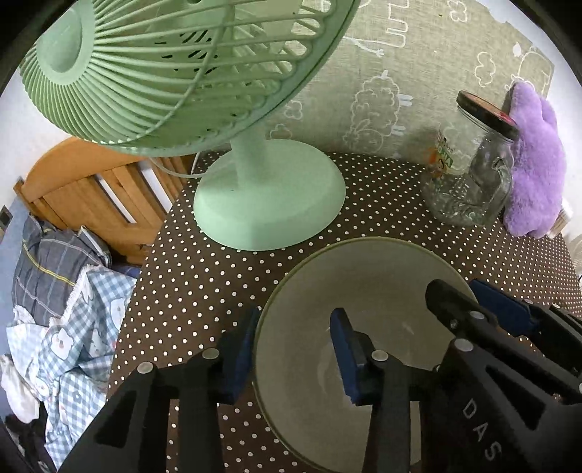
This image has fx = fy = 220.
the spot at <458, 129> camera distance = 13.5 cm
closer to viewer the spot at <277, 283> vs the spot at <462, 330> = the spot at <462, 330>
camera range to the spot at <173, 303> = 17.7 cm
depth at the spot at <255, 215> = 20.4 cm
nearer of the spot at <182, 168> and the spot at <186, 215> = the spot at <186, 215>
